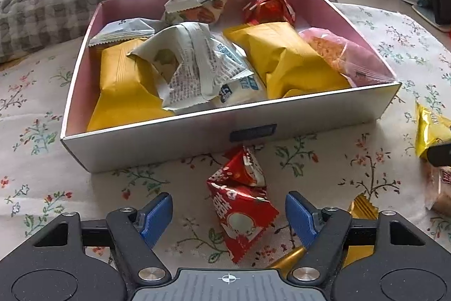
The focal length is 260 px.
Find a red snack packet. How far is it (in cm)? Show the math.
Location: (242, 206)
Edge pixels: (216, 214), (267, 194)
Apparent size = √((267 - 216)² + (214 - 194)²) = 55 px
Physical size ≈ 3.2 cm
Depth = focal length · physical size / apparent size = 260 · 3.2 / 55 = 15.1 cm
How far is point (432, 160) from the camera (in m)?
0.16
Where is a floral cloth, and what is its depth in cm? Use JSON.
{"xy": [18, 165], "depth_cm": 17.1}
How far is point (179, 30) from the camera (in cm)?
16.6
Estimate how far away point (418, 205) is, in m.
0.16
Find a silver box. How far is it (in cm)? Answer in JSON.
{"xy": [173, 133], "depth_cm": 15.9}
